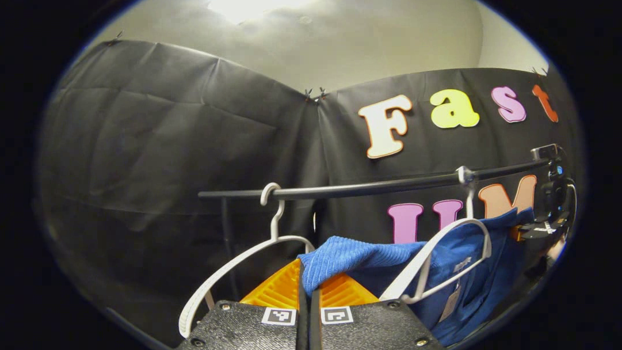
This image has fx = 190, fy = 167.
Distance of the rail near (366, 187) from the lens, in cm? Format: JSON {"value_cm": 21.2}
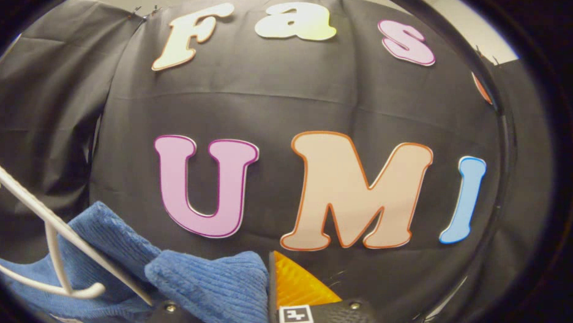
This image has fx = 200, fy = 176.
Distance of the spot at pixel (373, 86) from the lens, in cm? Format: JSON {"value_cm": 40.7}
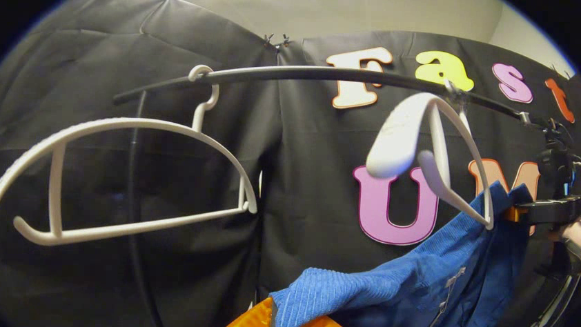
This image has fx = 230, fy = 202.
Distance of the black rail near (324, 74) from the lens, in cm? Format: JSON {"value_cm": 19.4}
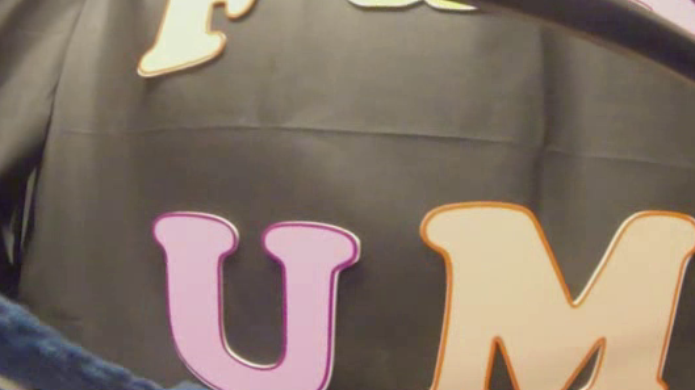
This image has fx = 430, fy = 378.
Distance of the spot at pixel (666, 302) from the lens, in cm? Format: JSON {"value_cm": 36.8}
